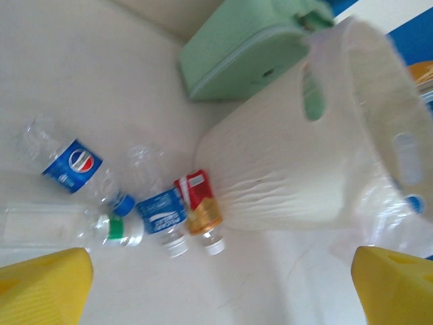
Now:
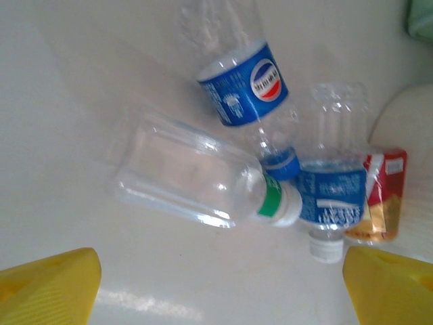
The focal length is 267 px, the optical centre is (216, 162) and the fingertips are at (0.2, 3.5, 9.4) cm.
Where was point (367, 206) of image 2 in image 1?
[190, 210]
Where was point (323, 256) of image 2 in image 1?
[174, 253]
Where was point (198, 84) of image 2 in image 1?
[41, 175]
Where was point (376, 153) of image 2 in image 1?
[182, 176]
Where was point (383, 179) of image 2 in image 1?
[191, 190]
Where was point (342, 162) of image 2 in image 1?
[156, 189]
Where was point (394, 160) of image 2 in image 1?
[196, 177]
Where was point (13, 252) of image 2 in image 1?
out of view
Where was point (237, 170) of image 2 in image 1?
[79, 218]
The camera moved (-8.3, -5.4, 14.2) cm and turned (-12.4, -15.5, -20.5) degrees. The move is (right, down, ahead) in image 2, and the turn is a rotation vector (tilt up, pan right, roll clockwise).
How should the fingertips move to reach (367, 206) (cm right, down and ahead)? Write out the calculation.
Same point in image 1: (190, 210)
Lens distortion: small
With the camera's turn undone = (190, 210) rotated by (12.4, 15.5, 20.5) degrees = (257, 154)
Disparity in x = 257 - 367 = -110 px
Pixels from centre = 257 - 216 = 41 px
Depth = (focal length * move right - pixels from centre * move ahead) / disparity = (267 * (-8.3) - 41 * 14.2) / (-110) = (-2216.1 - 582.2) / (-110) = -2798.3 / (-110) = 25.4 cm
Right of the camera = (x - centre x) * depth / focal length = (367 - 216) * 25.4 / 267 = 14.4 cm
Down from the camera = (y - centre y) * depth / focal length = (206 - 162) * 25.4 / 267 = 4.2 cm
Offset = (right, down, depth) - fingertips = (14.4, 4.2, 25.4) - (0.2, 3.5, 9.4) = (14.2, 0.7, 16.0) cm
Would closing now pinch that exact spot? no
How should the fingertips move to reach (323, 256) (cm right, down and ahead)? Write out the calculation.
Same point in image 1: (174, 253)
Lens distortion: small
With the camera's turn undone = (174, 253) rotated by (12.4, 15.5, 20.5) degrees = (228, 185)
Disparity in x = 228 - 323 = -95 px
Pixels from centre = 228 - 216 = 12 px
Depth = (focal length * move right - pixels from centre * move ahead) / disparity = (267 * (-8.3) - 12 * 14.2) / (-95) = (-2216.1 - 170.4) / (-95) = -2386.5 / (-95) = 25.1 cm
Right of the camera ~ 10.2 cm
Down from the camera ~ 9.0 cm
Offset = (right, down, depth) - fingertips = (10.2, 9.0, 25.1) - (0.2, 3.5, 9.4) = (10.0, 5.5, 15.7) cm
Would closing now pinch that exact spot? no
